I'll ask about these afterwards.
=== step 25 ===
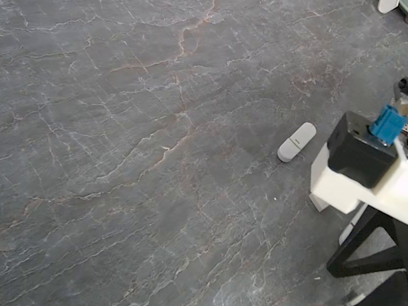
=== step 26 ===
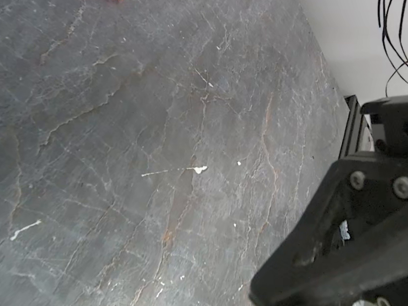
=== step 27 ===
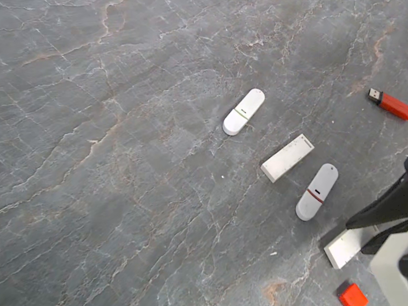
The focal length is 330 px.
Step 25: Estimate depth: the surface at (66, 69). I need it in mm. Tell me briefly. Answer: 321mm.
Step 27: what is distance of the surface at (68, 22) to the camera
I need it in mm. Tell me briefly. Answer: The camera is 337mm from the surface at (68, 22).
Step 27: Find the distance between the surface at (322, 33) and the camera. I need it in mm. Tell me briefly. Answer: Maybe 398mm.
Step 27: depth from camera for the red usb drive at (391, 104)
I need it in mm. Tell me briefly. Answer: It's about 347mm away.
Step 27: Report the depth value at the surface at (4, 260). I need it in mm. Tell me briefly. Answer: Around 238mm.
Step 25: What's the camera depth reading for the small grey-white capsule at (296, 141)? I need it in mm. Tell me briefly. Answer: It's 330mm away.
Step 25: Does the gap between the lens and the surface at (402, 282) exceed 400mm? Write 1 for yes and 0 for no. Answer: 0
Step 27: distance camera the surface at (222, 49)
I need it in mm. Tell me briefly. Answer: Roughly 356mm.
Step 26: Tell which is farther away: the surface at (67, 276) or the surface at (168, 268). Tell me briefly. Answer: The surface at (168, 268) is further away.
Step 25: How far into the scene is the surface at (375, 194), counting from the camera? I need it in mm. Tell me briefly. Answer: It's 177mm away.
